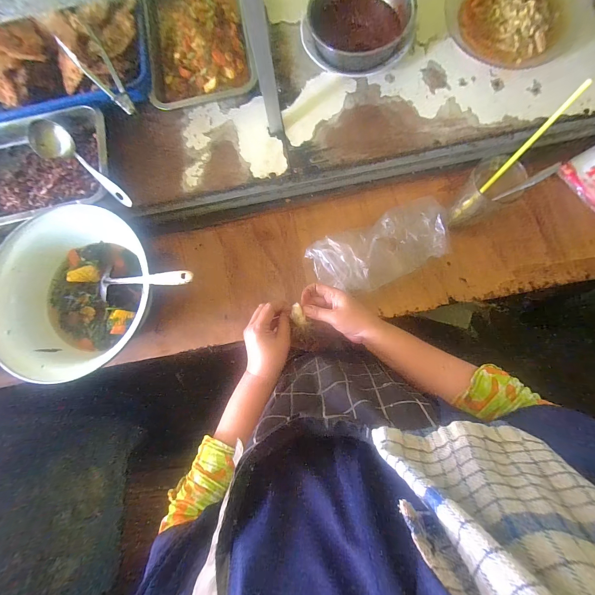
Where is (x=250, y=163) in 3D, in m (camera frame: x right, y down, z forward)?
(-0.088, -0.250, 0.507)

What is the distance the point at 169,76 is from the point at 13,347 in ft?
1.864

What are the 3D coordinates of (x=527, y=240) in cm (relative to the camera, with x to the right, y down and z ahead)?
(41.3, -10.2, 48.7)

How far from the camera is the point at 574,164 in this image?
50.3cm

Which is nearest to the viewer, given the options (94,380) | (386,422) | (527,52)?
(386,422)

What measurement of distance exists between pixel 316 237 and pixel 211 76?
35.5 cm

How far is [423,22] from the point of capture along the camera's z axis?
0.515 meters

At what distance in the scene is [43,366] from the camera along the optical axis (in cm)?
44.1

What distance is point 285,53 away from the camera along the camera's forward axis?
1.738 feet

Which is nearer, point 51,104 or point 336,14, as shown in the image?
point 336,14

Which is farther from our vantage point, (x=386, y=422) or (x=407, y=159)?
(x=407, y=159)

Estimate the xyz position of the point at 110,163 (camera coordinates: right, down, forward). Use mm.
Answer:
(-339, -242, 491)

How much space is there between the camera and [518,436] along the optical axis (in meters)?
0.180

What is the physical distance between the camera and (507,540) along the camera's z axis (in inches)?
5.20

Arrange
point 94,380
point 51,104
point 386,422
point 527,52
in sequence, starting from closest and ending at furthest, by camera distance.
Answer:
point 386,422 < point 94,380 < point 527,52 < point 51,104

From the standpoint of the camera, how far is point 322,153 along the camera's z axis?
19.70 inches

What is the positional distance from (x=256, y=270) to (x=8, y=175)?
0.492 meters

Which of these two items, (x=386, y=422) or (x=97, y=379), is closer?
(x=386, y=422)

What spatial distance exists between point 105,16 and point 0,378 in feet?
2.309

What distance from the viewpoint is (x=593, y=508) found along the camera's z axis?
13.7cm

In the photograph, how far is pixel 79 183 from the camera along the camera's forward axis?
0.487 m

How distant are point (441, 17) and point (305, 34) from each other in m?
0.253

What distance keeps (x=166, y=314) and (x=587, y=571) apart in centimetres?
55.9
